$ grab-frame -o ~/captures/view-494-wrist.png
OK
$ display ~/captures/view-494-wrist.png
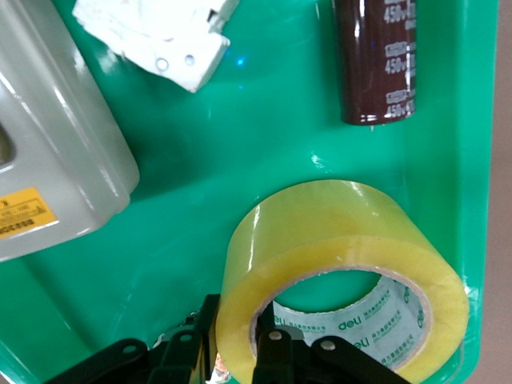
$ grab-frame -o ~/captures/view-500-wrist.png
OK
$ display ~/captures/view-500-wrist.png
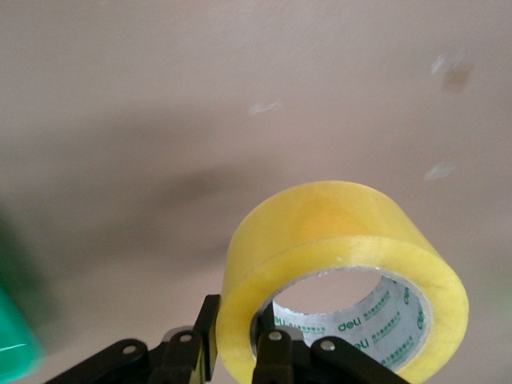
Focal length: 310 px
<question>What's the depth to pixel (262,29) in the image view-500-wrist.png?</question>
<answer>Maybe 29.2 cm.</answer>
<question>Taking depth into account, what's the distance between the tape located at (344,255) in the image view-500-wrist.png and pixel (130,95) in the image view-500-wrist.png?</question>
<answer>Best guess: 26.0 cm.</answer>
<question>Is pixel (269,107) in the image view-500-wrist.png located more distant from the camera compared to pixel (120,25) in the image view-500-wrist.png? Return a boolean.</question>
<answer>true</answer>
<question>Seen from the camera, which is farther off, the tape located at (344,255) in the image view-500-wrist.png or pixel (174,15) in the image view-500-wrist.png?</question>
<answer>Pixel (174,15) in the image view-500-wrist.png sits farther back.</answer>
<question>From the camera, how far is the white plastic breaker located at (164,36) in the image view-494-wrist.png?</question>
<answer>9.7 cm or so.</answer>
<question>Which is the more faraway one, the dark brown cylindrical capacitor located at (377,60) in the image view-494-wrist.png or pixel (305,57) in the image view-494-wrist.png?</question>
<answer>Pixel (305,57) in the image view-494-wrist.png, it's more distant.</answer>
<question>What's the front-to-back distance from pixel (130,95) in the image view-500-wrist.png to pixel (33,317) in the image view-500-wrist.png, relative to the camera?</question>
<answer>by 6.8 cm</answer>
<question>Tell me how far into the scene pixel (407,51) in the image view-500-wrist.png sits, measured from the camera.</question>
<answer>The depth is 32.6 cm.</answer>
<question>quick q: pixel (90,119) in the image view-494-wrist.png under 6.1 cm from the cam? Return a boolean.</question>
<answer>false</answer>
